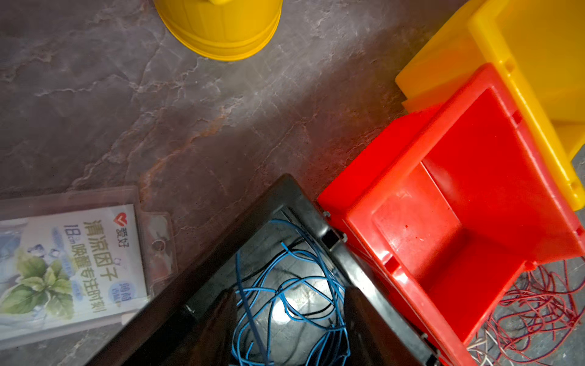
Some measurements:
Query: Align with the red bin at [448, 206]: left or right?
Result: right
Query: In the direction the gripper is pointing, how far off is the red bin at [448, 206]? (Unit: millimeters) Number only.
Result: 109
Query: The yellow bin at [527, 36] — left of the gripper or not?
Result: no
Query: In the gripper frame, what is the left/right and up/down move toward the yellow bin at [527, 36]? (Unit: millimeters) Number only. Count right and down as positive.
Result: (203, -113)
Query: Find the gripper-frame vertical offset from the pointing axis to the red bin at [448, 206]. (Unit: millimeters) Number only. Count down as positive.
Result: 25
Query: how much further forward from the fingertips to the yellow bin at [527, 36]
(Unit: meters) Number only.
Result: 0.147
